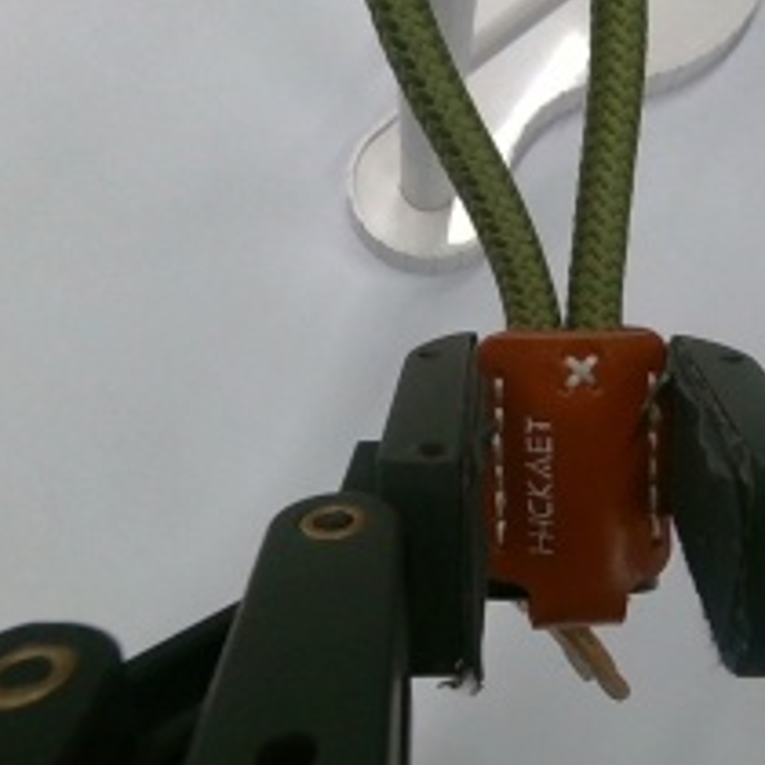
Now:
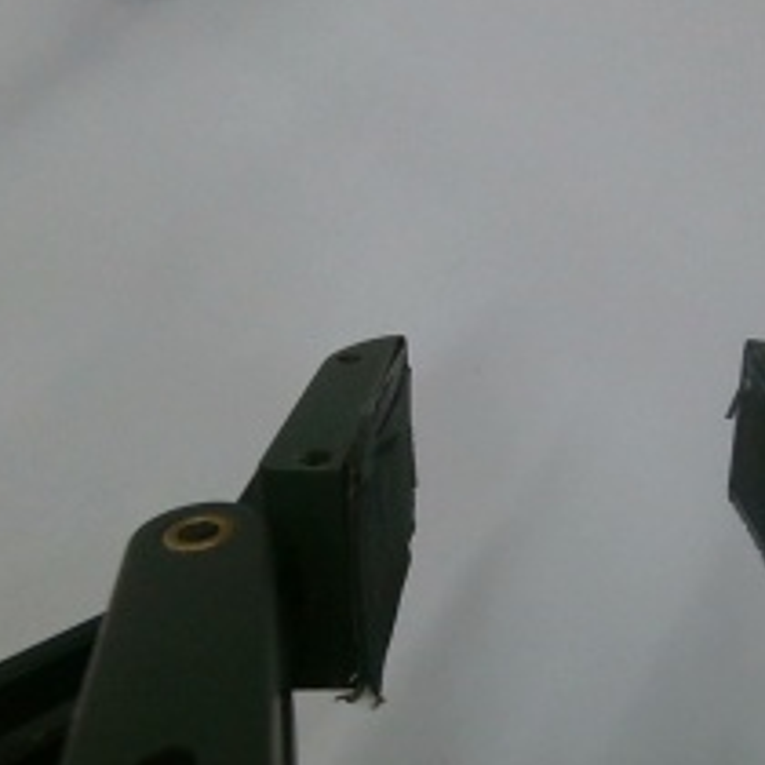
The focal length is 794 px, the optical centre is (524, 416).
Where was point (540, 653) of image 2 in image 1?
[722, 762]
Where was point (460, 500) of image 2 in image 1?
[673, 669]
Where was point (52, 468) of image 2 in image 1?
hidden
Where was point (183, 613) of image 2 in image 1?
on the gripper
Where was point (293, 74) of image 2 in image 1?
hidden
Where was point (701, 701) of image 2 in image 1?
out of view
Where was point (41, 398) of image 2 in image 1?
hidden
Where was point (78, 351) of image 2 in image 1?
hidden
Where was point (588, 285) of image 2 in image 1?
hidden
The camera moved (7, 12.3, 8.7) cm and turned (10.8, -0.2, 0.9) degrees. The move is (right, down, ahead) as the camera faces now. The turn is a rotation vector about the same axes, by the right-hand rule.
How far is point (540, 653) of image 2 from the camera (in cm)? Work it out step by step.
In image 1: (722, 762)
Lens distortion: small
Without the rotation = (722, 762) rotated by (-10.8, 0.2, -0.9) degrees = (754, 955)
Disparity in y = 955 − 653 = 302 px
Pixels from centre = 955 − 416 = 539 px
Depth = (focal length × move down − pixels from centre × move ahead) ÷ disparity = (794 × 12.3 − 539 × 8.7) ÷ 302 = (9766.2 − 4689.3) ÷ 302 = 5076.9 ÷ 302 = 16.8 cm
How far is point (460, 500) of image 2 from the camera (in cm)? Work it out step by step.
In image 1: (673, 669)
Lens distortion: small
Without the rotation = (673, 669) rotated by (-10.8, 0.2, -0.9) degrees = (694, 844)
Disparity in y = 844 − 500 = 344 px
Pixels from centre = 844 − 416 = 428 px
Depth = (focal length × move down − pixels from centre × move ahead) ÷ disparity = (794 × 12.3 − 428 × 8.7) ÷ 344 = (9766.2 − 3723.6) ÷ 344 = 6042.6 ÷ 344 = 17.6 cm
